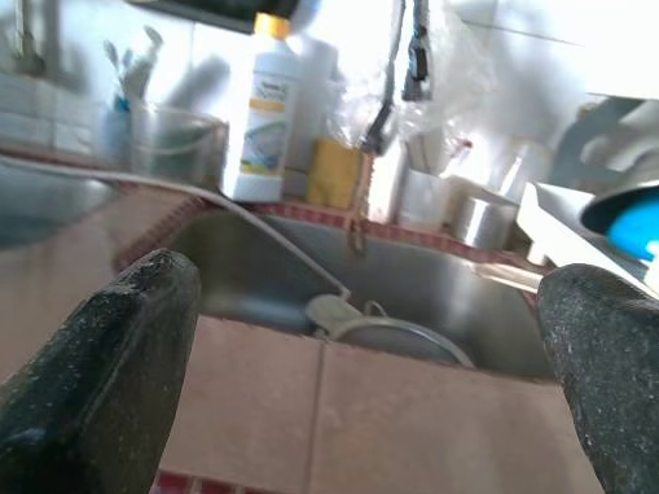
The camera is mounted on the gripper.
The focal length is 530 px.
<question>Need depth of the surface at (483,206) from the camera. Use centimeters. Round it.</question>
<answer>~69 centimeters.</answer>
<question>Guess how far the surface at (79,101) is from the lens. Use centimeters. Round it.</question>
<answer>~74 centimeters.</answer>
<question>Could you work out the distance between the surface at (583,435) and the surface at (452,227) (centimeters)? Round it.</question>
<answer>~66 centimeters.</answer>
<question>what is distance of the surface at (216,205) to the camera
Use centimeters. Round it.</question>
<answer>~67 centimeters.</answer>
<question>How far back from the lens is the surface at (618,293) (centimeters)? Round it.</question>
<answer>~8 centimeters.</answer>
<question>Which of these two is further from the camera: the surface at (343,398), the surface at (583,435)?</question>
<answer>The surface at (343,398).</answer>
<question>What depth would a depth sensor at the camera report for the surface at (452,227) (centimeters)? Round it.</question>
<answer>~73 centimeters.</answer>
